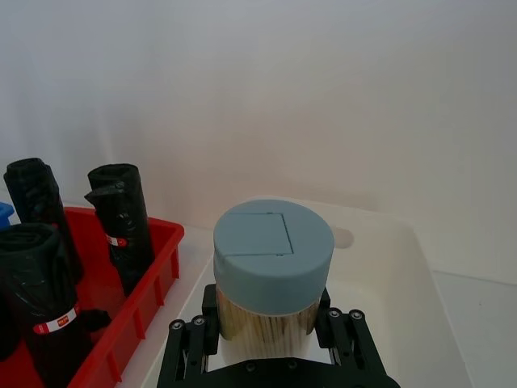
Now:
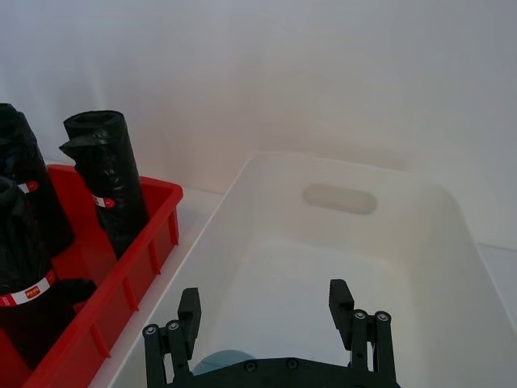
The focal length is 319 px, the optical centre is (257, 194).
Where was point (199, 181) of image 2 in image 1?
[197, 219]
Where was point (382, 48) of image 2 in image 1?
[352, 110]
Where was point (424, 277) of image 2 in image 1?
[396, 303]
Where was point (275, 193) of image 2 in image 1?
hidden
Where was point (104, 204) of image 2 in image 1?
[117, 243]
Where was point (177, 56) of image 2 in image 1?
[179, 113]
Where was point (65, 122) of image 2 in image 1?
[88, 174]
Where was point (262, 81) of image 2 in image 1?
[253, 134]
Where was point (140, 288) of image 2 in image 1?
[146, 319]
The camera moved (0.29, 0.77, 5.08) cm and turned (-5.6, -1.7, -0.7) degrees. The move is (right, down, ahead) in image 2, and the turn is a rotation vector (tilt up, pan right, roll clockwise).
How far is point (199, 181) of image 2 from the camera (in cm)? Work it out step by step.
Same point in image 1: (197, 219)
Lens distortion: small
Corrected for the turn = (197, 219) rotated by (5.6, 1.7, 0.7) degrees = (207, 187)
Parallax in x = 207 − 199 = 8 px, too small to triangulate
Depth ≈ 46.1 cm
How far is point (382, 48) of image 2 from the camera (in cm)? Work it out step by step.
Same point in image 1: (352, 110)
Lens distortion: small
Corrected for the turn = (352, 110) rotated by (5.6, 1.7, 0.7) degrees = (367, 76)
Parallax in y = 76 − 48 = 28 px
Pixels from centre = 76 − 194 = -118 px
Depth = (focal length × move down − pixels from centre × move ahead) / parallax = (319 × 0.77 − (-118) × 5.08) / 28 = (245.63 − (-599.44)) / 28 = 845.07 / 28 = 30.2 cm
